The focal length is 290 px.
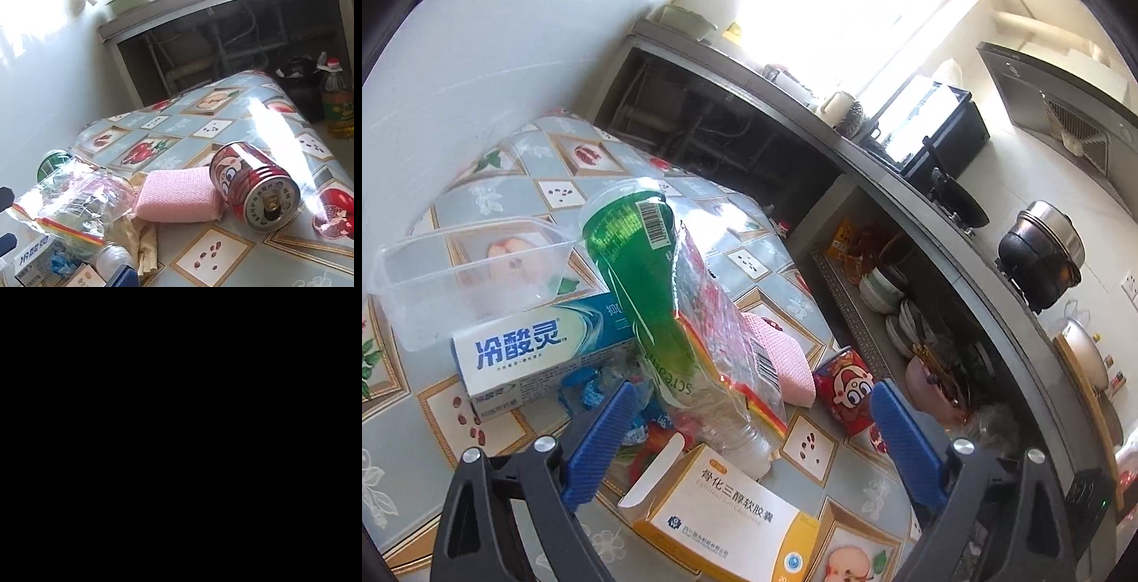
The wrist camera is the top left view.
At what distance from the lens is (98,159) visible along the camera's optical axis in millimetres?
648

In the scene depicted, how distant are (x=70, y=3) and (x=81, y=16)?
0.08 m

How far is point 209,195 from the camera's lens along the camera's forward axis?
0.32 metres

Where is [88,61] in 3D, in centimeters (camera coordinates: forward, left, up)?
(109.7, 36.5, 32.7)

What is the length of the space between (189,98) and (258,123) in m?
0.31

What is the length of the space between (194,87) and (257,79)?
3.488 ft

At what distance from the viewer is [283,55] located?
1443 millimetres

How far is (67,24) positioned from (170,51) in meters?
0.84

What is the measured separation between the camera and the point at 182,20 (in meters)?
1.29

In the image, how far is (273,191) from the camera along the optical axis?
0.24 metres

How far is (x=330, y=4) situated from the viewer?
1.28m

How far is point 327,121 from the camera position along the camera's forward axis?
1122 mm

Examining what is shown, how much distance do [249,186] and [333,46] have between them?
1479mm

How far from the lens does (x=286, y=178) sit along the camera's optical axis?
0.783 ft

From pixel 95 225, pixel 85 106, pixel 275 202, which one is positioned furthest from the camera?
pixel 85 106

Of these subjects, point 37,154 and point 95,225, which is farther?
point 37,154

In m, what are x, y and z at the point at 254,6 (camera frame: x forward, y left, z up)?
(1.327, -0.342, 0.707)

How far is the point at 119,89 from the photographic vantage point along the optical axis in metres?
1.31

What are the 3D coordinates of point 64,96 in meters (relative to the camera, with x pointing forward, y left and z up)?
(0.897, 0.374, 0.160)

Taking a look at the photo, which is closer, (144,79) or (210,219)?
(210,219)

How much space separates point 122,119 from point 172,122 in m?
0.24

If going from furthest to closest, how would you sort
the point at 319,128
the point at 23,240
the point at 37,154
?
1. the point at 319,128
2. the point at 37,154
3. the point at 23,240
